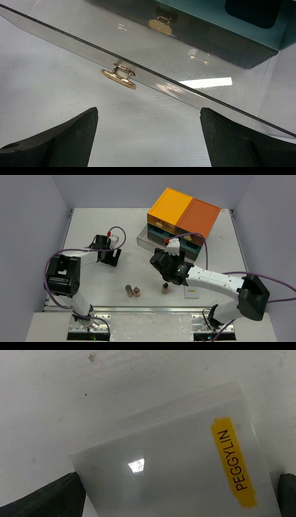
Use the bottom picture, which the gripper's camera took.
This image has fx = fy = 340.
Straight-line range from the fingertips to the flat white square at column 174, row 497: 1.0 centimeters.
